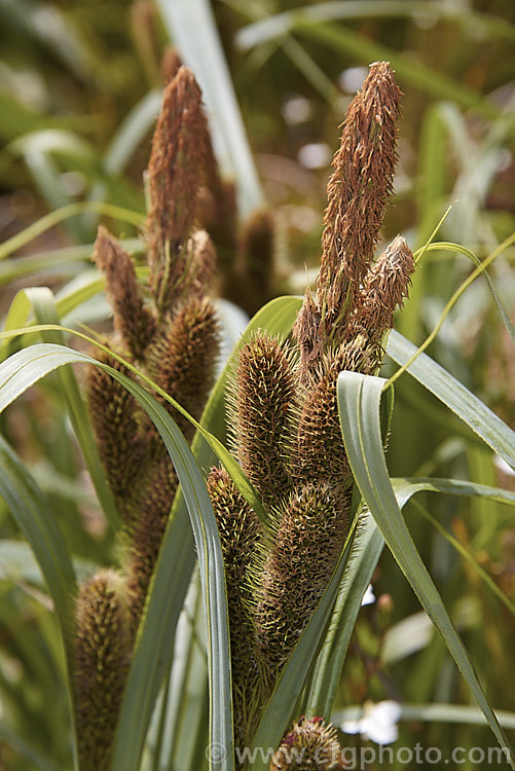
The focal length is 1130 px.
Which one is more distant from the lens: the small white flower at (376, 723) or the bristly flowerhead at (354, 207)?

the small white flower

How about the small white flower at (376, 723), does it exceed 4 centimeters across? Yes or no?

no

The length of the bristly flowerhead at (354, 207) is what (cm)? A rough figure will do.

6 centimeters

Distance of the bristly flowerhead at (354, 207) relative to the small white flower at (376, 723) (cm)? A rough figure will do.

17 centimeters

